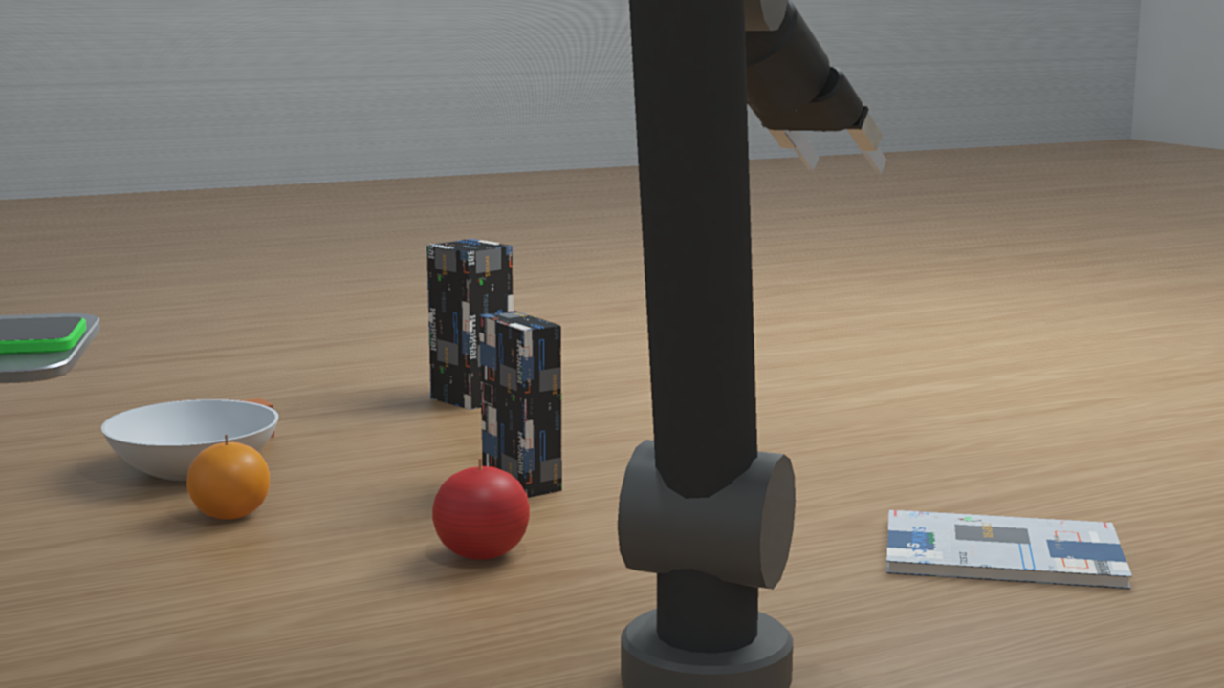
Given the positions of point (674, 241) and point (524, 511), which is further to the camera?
point (524, 511)

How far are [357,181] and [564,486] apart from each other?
2.592m

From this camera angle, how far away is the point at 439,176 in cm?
411.4

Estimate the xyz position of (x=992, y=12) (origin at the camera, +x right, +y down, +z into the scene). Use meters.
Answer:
(1.145, -0.998, 4.790)

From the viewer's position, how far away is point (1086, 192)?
12.421ft

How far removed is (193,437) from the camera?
1.661m

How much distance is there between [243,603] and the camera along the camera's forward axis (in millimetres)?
1256

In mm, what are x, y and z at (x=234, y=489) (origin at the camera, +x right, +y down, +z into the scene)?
(-338, 130, 1423)

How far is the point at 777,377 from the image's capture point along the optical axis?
78.10 inches

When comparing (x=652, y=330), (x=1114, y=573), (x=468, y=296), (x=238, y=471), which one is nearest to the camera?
(x=652, y=330)

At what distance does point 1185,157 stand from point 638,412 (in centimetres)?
325.7

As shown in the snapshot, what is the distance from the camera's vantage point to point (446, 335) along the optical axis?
1842 mm

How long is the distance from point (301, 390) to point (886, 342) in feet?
2.618

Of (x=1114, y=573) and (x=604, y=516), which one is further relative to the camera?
(x=604, y=516)

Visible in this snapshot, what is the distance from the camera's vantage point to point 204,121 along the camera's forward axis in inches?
150.54

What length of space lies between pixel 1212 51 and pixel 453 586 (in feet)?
13.621

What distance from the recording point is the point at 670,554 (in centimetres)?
106.1
